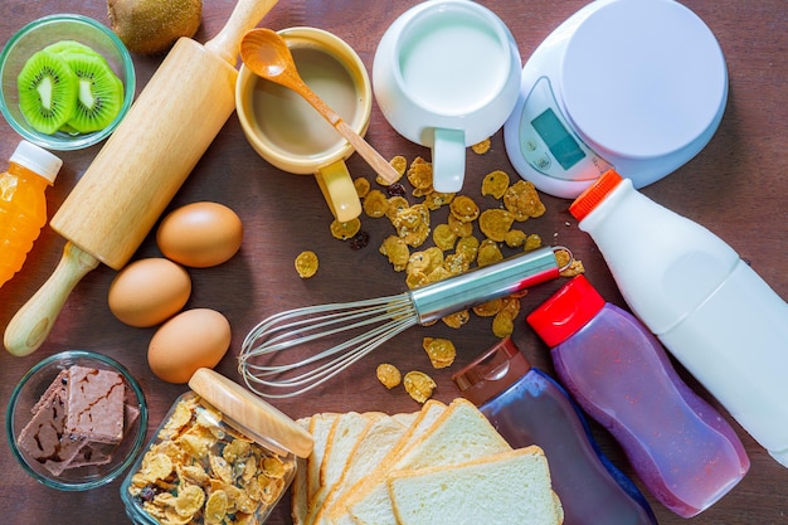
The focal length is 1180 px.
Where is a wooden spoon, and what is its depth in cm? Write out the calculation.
Location: (287, 74)
Edge pixels: (246, 34), (395, 180)
Size in pixels = √((395 − 246)² + (180 − 34)²) = 209 px
Physical size ≈ 12.8 cm
Depth = focal length × physical size / size in pixels = 1180 × 12.8 / 209 = 72.3 cm
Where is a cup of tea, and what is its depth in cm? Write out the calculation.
Location: (301, 122)
Edge pixels: (296, 29), (339, 220)
Size in pixels = √((339 − 296)² + (220 − 29)²) = 196 px
Physical size ≈ 12.4 cm
Depth = focal length × physical size / size in pixels = 1180 × 12.4 / 196 = 74.7 cm
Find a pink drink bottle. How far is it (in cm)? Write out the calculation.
Location: (641, 399)
Edge pixels: (553, 296), (721, 495)
Size in pixels = √((721 − 553)² + (495 − 296)²) = 260 px
Physical size ≈ 16.7 cm
Depth = focal length × physical size / size in pixels = 1180 × 16.7 / 260 = 75.8 cm
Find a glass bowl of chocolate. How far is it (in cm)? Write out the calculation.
Location: (76, 421)
Edge pixels: (19, 463), (132, 378)
Size in pixels = √((132 − 19)² + (463 − 378)²) = 141 px
Physical size ≈ 8.9 cm
Depth = focal length × physical size / size in pixels = 1180 × 8.9 / 141 = 74.5 cm
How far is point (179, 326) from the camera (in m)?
0.739
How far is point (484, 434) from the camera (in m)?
0.746
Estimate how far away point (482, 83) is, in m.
0.718
